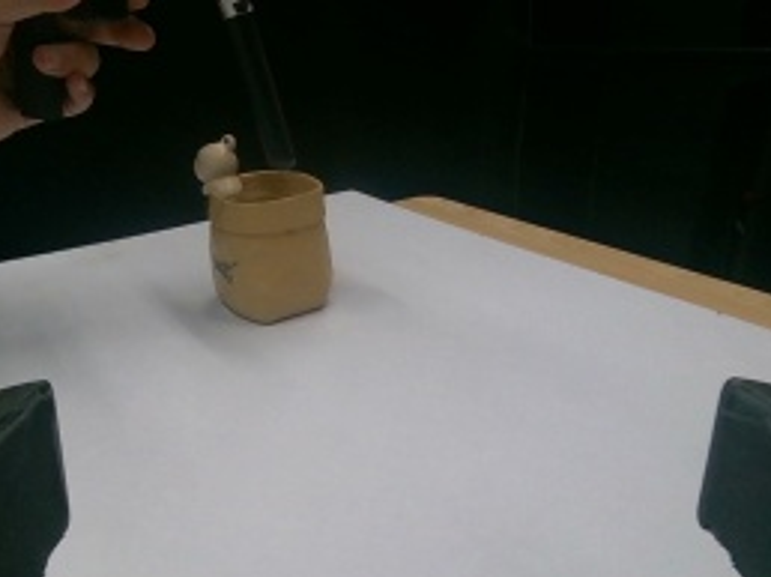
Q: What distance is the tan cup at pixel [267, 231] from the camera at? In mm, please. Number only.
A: 377
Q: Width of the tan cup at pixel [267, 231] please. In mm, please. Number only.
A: 69
